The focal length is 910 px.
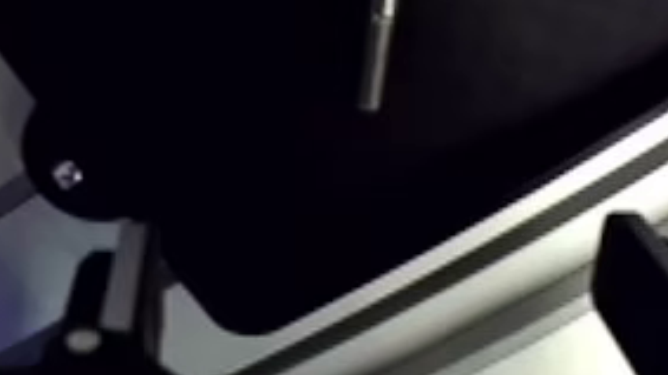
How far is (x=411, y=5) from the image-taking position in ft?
0.81

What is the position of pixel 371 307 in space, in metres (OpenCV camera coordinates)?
(0.013, 0.041, 0.305)

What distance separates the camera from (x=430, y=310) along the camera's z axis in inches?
11.90

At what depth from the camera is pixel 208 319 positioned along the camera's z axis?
0.976ft

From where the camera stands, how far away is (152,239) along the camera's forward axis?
0.513 ft

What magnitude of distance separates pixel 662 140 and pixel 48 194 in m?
0.19

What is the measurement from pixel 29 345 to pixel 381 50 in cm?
15.9

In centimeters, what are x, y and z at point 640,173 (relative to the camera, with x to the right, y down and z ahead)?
(10.1, -0.4, 28.5)

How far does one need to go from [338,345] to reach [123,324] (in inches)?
7.22

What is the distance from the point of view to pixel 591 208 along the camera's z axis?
0.29 m

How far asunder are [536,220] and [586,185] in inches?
0.78

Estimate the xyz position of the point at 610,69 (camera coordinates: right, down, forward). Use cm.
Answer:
(8.2, -3.4, 25.9)

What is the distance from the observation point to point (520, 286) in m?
0.30

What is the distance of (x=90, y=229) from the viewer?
277 mm

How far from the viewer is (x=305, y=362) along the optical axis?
0.31m

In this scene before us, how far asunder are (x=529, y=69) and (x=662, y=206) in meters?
0.07

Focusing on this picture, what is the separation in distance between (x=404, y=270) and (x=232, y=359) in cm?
6.7

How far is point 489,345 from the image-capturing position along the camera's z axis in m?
0.30
